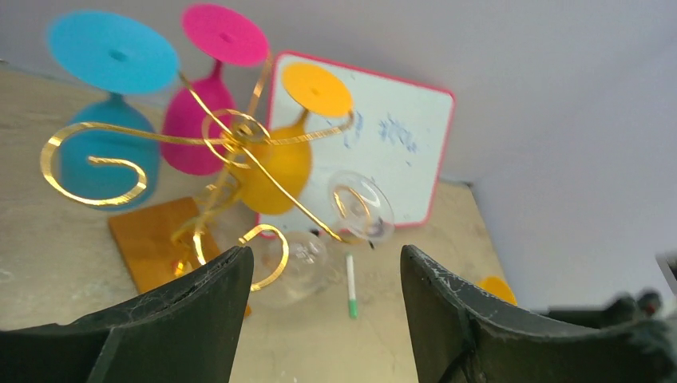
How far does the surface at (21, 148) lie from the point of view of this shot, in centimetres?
The surface at (21, 148) sits about 48 centimetres away.
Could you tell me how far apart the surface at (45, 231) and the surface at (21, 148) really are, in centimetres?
Around 14 centimetres.
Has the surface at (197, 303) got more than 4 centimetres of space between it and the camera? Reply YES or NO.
YES
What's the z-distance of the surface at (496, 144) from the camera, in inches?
The depth is 37 inches.
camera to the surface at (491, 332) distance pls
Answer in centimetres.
The camera is 6 centimetres from the surface at (491, 332).
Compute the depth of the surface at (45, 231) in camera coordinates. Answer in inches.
Looks like 18 inches.
